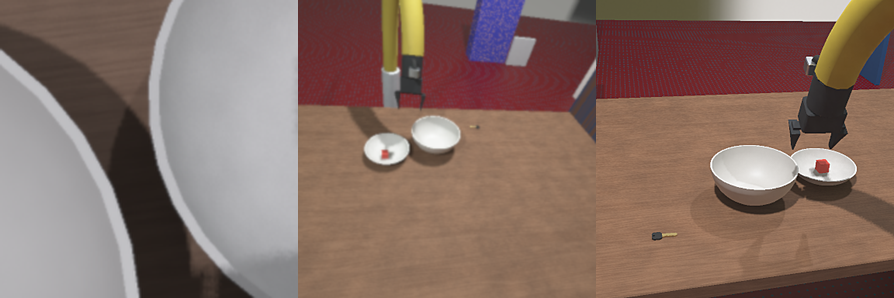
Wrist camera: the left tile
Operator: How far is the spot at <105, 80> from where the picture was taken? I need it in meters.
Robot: ~0.28 m
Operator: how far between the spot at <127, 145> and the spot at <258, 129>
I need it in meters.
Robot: ~0.04 m
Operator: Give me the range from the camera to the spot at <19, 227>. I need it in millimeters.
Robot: ~253 mm
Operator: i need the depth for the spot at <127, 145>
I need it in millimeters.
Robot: ~277 mm
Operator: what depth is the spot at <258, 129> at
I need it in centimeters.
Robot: ~27 cm
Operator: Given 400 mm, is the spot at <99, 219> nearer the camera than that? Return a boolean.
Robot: true
